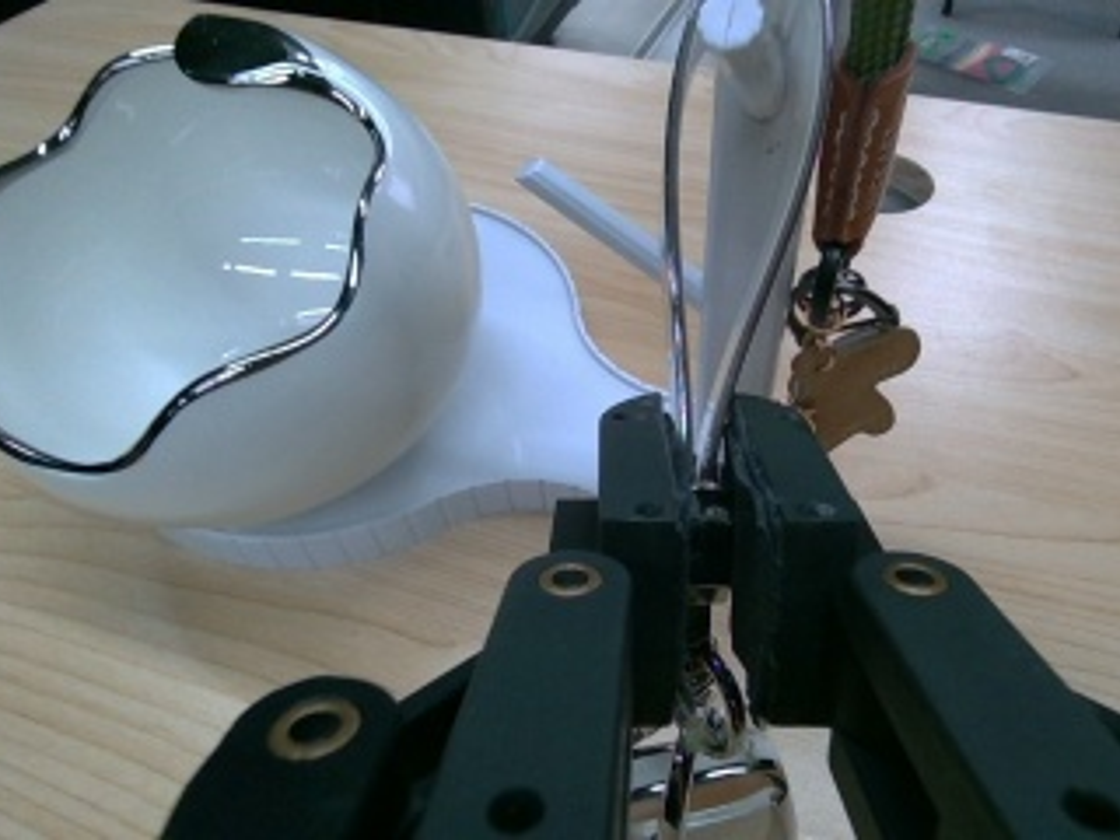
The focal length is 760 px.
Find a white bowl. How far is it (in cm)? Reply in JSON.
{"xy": [208, 267], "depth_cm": 24.3}
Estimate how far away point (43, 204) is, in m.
0.212
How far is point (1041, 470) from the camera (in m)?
0.240
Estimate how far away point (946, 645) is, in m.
0.063
